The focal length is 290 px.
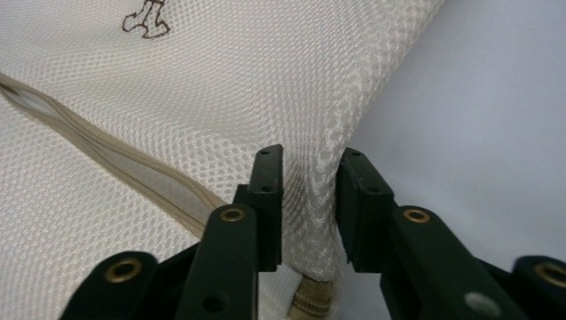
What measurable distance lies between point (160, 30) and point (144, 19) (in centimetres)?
1.8

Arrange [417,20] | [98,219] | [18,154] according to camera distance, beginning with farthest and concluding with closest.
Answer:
1. [18,154]
2. [98,219]
3. [417,20]

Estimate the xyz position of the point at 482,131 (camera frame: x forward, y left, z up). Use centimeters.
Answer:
(13.5, -9.4, 1.3)

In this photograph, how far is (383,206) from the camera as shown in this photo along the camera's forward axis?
73 mm

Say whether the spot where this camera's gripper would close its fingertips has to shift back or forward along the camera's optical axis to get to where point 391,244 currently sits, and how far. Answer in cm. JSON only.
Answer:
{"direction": "back", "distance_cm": 4.2}

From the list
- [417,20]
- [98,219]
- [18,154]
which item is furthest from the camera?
[18,154]

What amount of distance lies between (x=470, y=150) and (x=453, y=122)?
1.6 centimetres

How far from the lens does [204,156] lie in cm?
13.6

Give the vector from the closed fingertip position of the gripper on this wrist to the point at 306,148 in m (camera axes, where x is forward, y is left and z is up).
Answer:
(0.001, 0.000, 0.011)

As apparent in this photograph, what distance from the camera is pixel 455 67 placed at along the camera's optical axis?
0.153 meters

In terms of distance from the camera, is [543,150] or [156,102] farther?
[156,102]

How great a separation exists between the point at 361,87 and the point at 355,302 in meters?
0.076

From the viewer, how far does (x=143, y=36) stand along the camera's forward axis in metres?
0.197

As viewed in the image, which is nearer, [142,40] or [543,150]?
[543,150]

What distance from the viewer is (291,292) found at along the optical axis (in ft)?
0.316

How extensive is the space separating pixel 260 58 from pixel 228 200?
0.096 metres

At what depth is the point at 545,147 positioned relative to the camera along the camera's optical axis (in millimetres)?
127

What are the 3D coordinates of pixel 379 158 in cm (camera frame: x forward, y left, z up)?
(13.8, -4.6, 0.1)

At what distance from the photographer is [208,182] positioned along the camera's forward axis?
127mm

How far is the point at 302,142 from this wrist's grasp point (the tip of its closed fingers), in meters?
0.018

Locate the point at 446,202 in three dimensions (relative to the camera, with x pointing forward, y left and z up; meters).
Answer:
(0.125, -0.071, -0.018)

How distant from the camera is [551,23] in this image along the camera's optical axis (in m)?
0.155

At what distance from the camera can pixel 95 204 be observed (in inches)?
5.64

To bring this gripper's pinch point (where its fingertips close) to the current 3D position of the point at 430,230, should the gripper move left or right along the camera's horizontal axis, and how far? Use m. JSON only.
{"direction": "right", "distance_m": 0.025}

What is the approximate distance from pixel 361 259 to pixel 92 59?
0.216 metres
